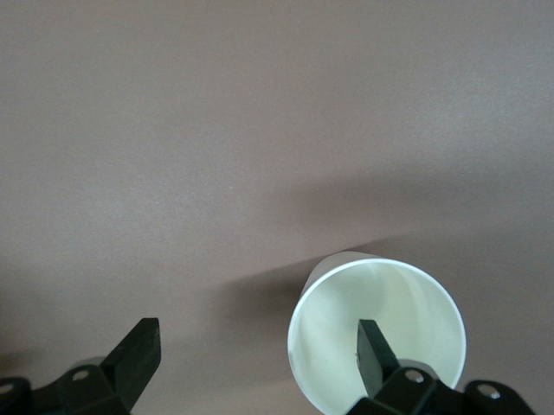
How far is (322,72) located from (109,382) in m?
0.20

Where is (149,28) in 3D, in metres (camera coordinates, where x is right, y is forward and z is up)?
(-0.089, 0.226, 0.125)

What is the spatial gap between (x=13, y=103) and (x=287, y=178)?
0.20 m

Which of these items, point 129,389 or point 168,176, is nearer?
point 129,389

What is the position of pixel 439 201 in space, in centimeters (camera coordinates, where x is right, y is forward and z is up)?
(10.6, 22.3, 0.6)

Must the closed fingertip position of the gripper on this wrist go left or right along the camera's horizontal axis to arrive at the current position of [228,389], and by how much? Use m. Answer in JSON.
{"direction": "left", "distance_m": 0.025}

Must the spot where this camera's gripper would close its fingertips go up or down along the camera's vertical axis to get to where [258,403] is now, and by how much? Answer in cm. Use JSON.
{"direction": "down", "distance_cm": 7.3}

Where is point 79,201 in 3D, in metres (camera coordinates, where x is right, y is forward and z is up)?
(-0.140, 0.233, 0.007)

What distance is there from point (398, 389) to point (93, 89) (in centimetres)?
25.0

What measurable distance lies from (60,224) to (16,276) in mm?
50

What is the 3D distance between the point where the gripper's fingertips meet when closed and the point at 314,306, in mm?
69

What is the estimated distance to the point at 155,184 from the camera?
23.0cm

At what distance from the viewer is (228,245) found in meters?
0.23

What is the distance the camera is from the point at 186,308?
0.764 ft

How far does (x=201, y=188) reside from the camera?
0.751ft

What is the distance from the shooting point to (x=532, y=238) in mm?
221

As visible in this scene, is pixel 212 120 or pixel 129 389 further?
pixel 212 120

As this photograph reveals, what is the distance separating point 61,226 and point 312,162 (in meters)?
0.18

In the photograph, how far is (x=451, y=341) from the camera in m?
0.16

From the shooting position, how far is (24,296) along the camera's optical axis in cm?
23.8

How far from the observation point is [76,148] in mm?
231

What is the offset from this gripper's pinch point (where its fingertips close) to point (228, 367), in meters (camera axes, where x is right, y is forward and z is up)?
(-0.025, 0.069, -0.047)

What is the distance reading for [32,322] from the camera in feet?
0.78

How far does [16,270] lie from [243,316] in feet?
0.54

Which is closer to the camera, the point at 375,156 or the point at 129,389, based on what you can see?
the point at 129,389
